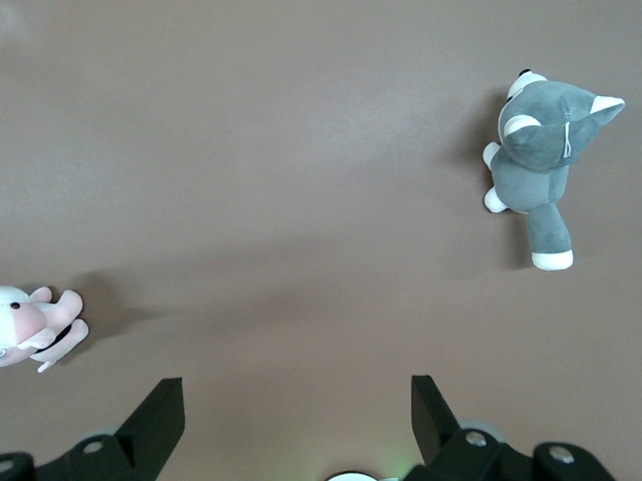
<question>what depth is the point at 408,253 at
In inches, please.</question>
<answer>approx. 25.7 inches</answer>
<question>What's the camera's distance to the point at 356,59 in inches?</question>
<answer>approx. 23.7 inches</answer>
<question>Give the 3D distance separating the point at 30,269 and the point at 514,342. In inches, please.</question>
<answer>approx. 33.5 inches</answer>
<question>Less than 42 inches from the camera: is that where the point at 336,70 is?</question>
<answer>yes</answer>
<question>Tell me the distance between the point at 356,59 and the point at 178,139. In inches, please.</question>
<answer>approx. 12.3 inches</answer>
<question>What's the camera's distance to the point at 514,342 in inches?</question>
<answer>approx. 26.6 inches</answer>
